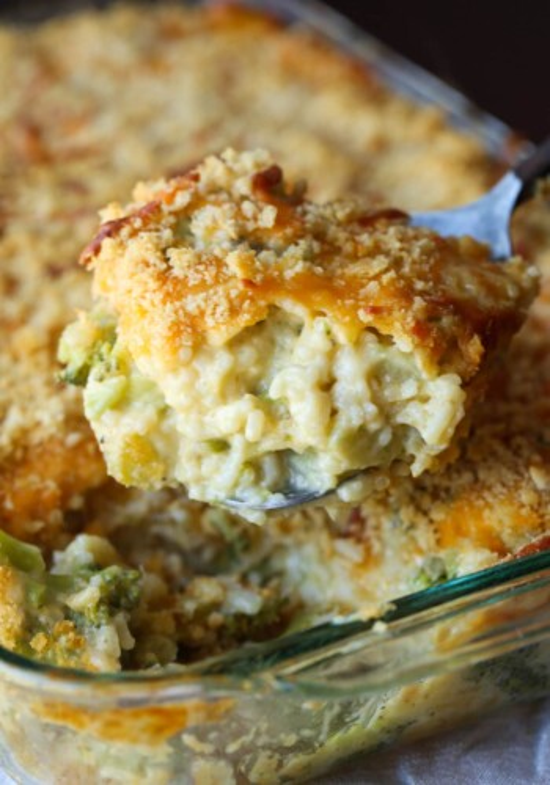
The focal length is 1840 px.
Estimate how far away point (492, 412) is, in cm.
43.8
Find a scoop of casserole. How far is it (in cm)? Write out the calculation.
Pixel: (282, 333)
Edges: (65, 338), (513, 333)
Span in the image = sqrt((513 - 65)^2 + (338 - 333)^2) = 448 px
Physical span ≈ 9.5 cm
Depth = focal length * physical span / span in the image = 1840 * 9.5 / 448 = 39.0 cm
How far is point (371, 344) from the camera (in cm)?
38.5
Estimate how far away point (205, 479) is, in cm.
39.5
